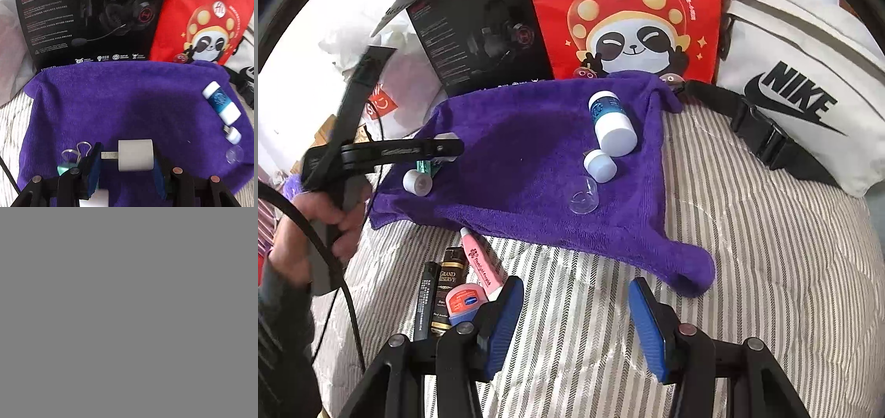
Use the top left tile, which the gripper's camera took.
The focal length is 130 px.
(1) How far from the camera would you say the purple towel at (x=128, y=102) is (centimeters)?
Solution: I'd estimate 18.1 cm.
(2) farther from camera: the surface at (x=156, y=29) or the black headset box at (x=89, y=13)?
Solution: The farther one is the surface at (x=156, y=29).
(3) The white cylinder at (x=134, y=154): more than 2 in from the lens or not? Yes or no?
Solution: yes
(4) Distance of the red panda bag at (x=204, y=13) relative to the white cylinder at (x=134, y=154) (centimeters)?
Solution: approx 23.4 cm
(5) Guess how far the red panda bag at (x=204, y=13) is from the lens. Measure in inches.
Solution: Approximately 5.9 in.
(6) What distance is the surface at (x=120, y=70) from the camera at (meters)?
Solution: I'd estimate 0.183 m.
